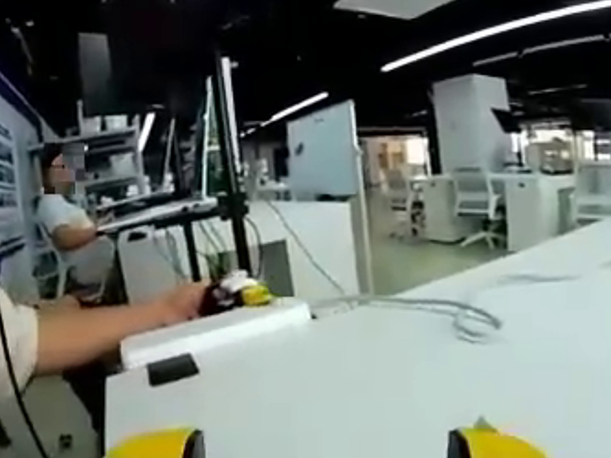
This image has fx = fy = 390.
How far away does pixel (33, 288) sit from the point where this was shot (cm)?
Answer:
About 329.6 cm from the camera.
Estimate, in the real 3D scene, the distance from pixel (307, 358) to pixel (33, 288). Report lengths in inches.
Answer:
The distance is about 162.6 in.
